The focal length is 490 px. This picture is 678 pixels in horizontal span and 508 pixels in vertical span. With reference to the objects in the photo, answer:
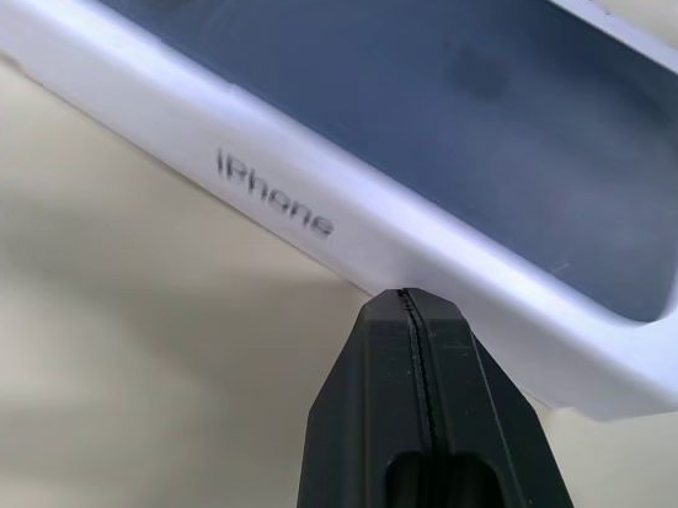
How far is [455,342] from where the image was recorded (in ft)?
0.235

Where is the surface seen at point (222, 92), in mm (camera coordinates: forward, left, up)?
(86, 20, 28)

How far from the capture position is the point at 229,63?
0.295 feet

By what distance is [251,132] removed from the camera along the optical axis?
3.32 inches

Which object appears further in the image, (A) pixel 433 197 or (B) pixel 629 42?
(B) pixel 629 42

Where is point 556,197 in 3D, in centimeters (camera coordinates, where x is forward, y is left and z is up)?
(9.3, -4.2, 1.1)

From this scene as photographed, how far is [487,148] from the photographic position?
0.095 m

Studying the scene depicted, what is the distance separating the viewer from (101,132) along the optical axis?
0.396ft

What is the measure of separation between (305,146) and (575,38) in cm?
7.4

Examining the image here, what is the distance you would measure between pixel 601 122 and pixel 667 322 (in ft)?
0.151

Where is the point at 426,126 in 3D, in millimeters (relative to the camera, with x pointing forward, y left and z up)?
(94, -17, 25)

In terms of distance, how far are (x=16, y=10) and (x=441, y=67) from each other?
3.26 inches

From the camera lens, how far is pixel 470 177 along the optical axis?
0.090m

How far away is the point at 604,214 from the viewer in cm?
9.2

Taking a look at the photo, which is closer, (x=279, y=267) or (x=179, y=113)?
(x=179, y=113)

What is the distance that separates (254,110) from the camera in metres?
0.085

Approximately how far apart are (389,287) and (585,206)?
41 mm

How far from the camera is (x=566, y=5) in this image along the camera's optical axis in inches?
4.64

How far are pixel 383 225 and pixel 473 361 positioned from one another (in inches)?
1.07

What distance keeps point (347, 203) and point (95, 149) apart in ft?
0.235

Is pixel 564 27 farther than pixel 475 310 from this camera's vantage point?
Yes
